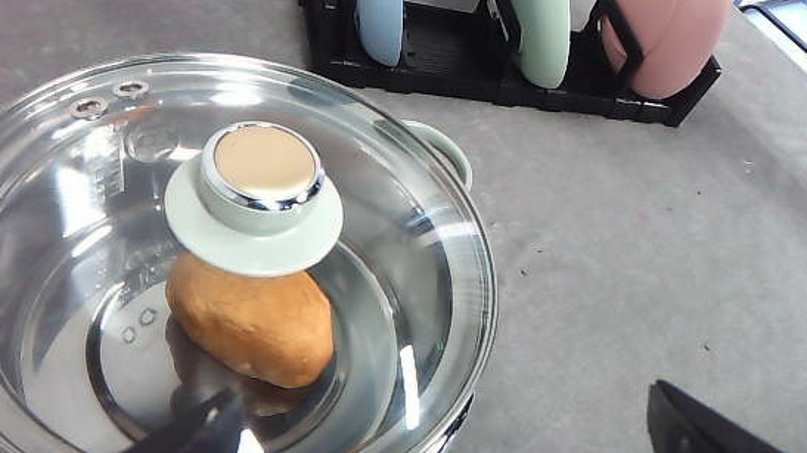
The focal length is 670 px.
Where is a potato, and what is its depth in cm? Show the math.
Position in the image: (251, 317)
Opposite edges: (172, 311), (332, 335)
Size in pixels = √((332 − 172)² + (335 − 311)²) = 162 px
Actual size ≈ 8.1 cm
Distance from the camera = focal length × actual size / size in pixels = 670 × 8.1 / 162 = 33.5 cm
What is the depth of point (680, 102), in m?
0.718
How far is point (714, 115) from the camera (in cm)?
79.4
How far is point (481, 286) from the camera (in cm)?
33.7
